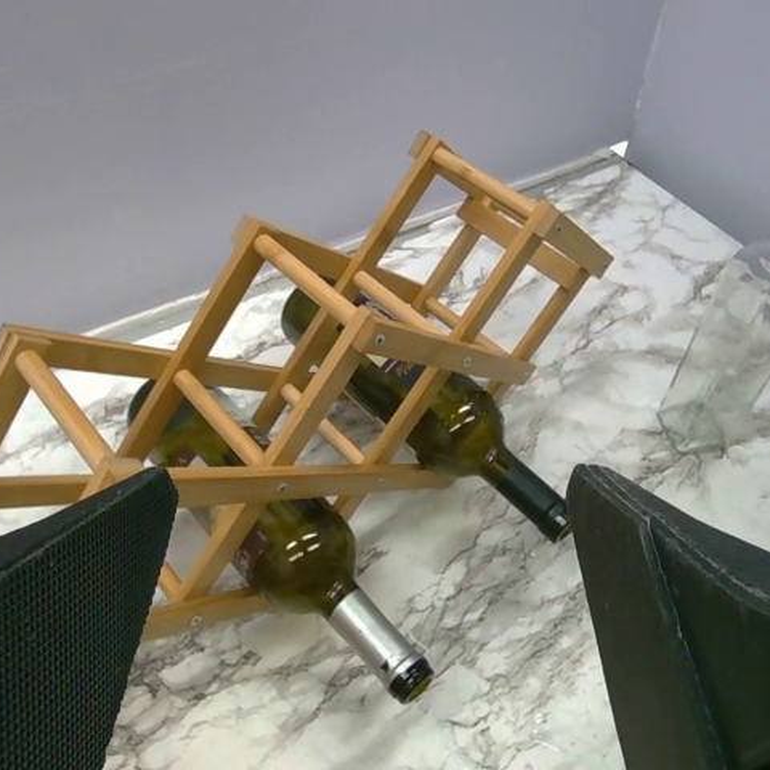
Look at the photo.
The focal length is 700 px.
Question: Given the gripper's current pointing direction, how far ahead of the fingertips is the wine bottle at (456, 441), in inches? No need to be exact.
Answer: around 8 in

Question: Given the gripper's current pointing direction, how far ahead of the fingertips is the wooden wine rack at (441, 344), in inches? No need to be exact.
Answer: around 9 in

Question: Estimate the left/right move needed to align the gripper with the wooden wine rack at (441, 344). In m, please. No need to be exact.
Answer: 0.03 m right

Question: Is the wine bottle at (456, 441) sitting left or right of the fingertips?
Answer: right

